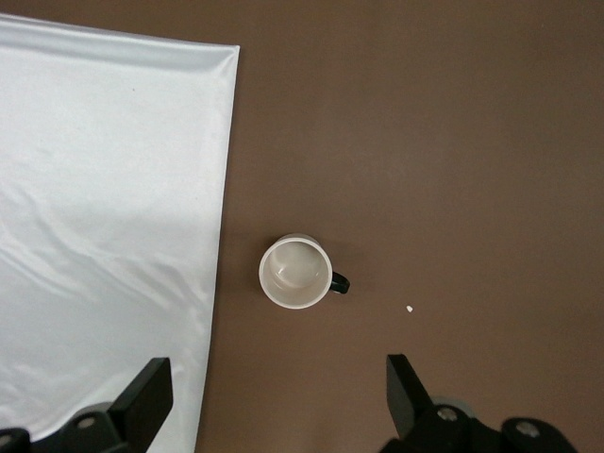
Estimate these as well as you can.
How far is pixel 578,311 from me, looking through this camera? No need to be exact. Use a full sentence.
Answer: Looking through the camera, pixel 578,311 is about 560 mm away.
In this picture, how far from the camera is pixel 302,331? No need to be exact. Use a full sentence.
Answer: Seen from the camera, pixel 302,331 lies at a depth of 568 mm.
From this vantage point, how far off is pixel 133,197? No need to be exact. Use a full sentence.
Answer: The distance from the camera to pixel 133,197 comes out to 548 mm.
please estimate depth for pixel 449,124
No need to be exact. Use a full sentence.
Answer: In this image, the depth of pixel 449,124 is roughly 532 mm.
